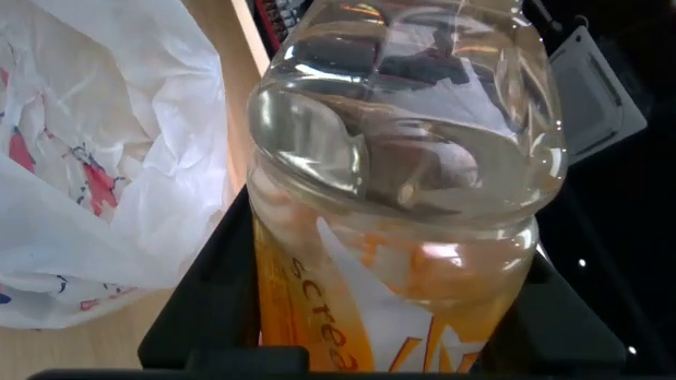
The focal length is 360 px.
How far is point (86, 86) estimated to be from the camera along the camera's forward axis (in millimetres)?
334

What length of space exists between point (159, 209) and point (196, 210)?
3.2 cm

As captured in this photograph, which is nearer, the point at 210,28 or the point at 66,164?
the point at 66,164

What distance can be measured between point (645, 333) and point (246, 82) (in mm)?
3114

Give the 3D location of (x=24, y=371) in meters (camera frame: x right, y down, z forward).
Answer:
(-0.154, 0.090, 0.173)

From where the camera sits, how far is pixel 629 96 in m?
2.08

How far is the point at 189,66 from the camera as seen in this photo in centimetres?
36.6

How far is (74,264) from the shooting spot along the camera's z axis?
17.6cm

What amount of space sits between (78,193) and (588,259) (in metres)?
3.19

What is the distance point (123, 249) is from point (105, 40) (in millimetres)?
246

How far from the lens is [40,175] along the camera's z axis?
0.24 metres

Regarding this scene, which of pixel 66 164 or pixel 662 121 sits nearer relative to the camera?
pixel 66 164

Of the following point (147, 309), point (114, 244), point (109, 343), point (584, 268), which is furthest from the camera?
point (584, 268)

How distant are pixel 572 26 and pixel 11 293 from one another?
2.92m

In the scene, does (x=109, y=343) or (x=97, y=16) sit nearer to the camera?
(x=109, y=343)

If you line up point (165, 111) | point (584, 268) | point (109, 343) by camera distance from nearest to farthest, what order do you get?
point (109, 343)
point (165, 111)
point (584, 268)

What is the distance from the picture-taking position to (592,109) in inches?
87.04

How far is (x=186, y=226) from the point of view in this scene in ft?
1.05

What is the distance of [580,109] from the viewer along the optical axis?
7.409ft

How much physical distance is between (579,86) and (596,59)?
17.1cm

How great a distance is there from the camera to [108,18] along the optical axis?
31.9 cm

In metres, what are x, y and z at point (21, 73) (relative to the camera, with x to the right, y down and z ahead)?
(-0.233, -0.086, 0.259)

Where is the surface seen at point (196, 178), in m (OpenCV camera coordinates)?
(-0.150, -0.012, 0.376)
